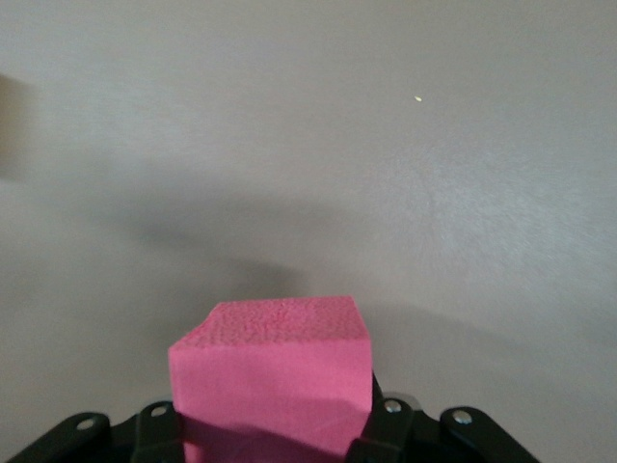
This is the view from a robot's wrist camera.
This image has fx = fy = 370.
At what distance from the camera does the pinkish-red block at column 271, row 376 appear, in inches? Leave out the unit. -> 4.8
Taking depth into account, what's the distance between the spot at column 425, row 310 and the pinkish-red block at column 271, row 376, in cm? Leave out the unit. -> 13.1
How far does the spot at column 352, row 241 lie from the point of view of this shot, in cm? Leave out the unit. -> 22.8
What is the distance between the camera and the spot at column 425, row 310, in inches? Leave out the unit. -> 8.9
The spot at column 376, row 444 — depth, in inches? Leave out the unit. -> 3.5
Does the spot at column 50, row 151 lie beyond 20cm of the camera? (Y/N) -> Y
